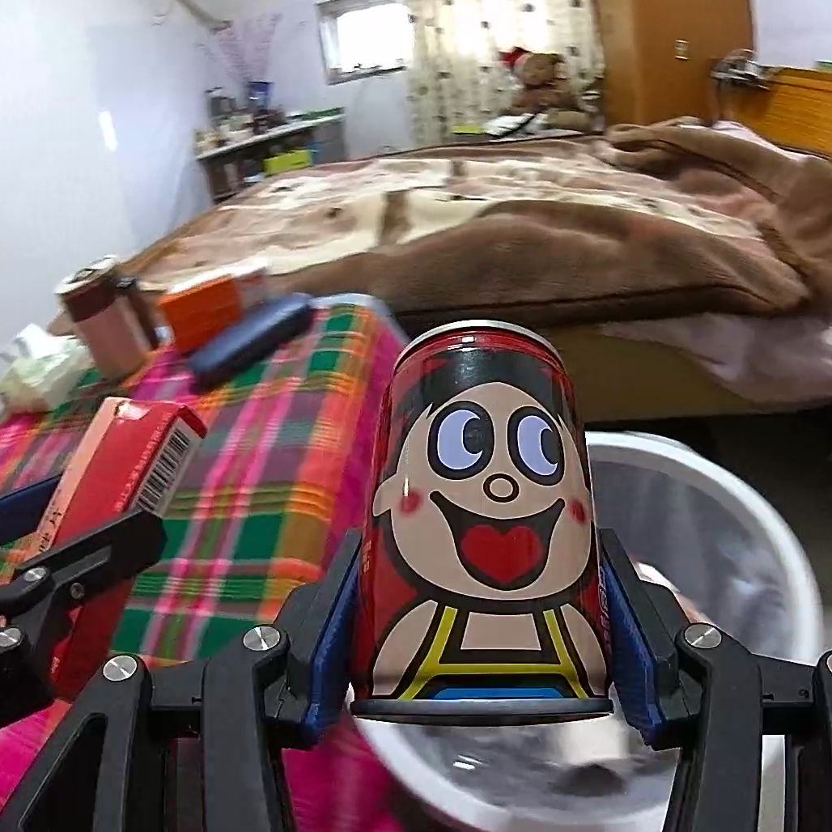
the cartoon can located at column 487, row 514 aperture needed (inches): 2
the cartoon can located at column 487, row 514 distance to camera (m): 0.09
